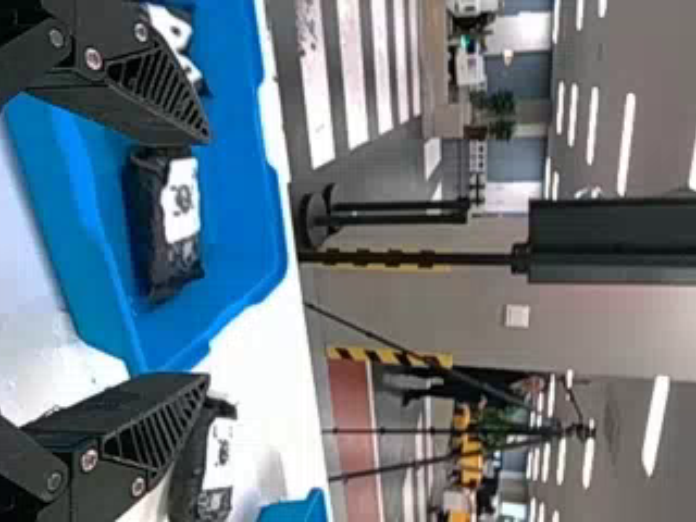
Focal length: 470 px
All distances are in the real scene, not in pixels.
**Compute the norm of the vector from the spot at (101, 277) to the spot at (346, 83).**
It's about 332.9 cm.

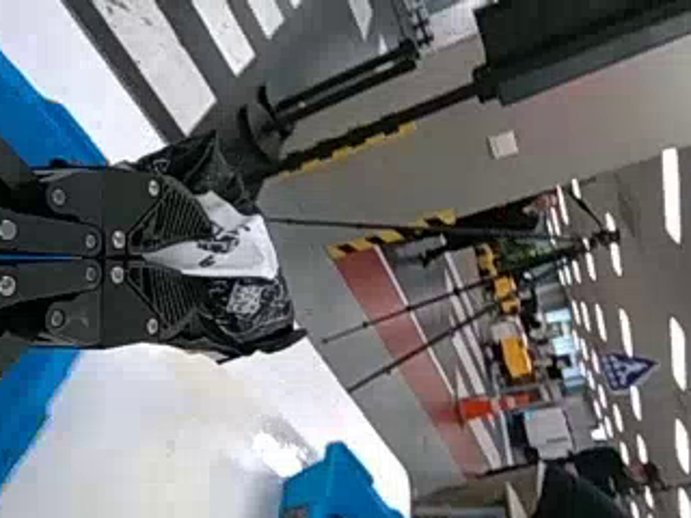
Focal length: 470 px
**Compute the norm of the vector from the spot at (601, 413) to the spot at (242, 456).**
It's about 872.6 cm.

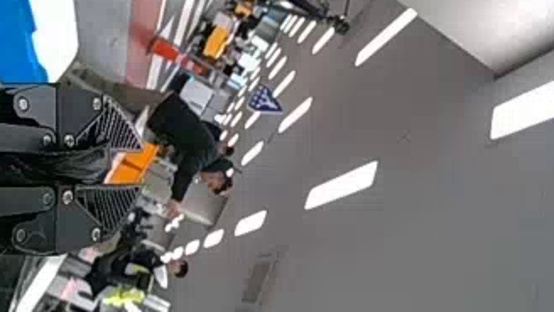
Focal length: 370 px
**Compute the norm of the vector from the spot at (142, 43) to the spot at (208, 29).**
It's about 329.6 cm.

